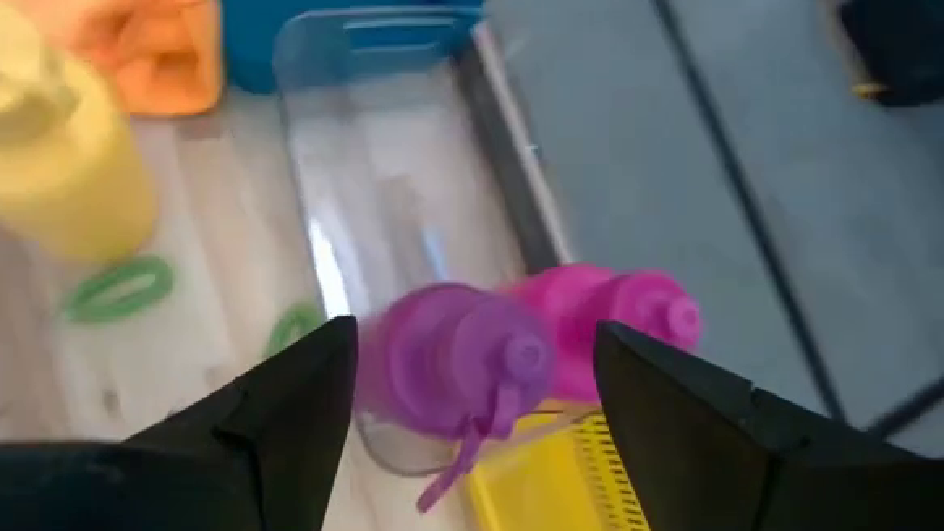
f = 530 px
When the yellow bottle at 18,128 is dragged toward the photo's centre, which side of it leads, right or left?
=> right
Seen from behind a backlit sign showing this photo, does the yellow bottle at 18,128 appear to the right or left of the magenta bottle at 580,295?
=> right
